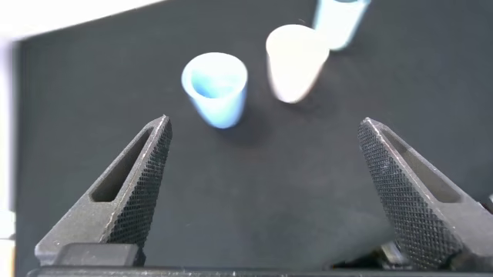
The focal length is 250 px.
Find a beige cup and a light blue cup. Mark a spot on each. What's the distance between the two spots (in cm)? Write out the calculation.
Beige cup: at (296, 46), depth ~ 36.9 cm
Light blue cup: at (214, 75), depth ~ 36.6 cm
Gap across the image ~ 13.0 cm
Depth gap = 36.9 - 36.6 = 0.3 cm
Straight-line distance = sqrt(gap across the image**2 + depth gap**2) = sqrt(13.0**2 + 0.3**2) = 13.0 cm
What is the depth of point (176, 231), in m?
0.342
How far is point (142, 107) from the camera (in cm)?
43.7
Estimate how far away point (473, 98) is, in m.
0.403
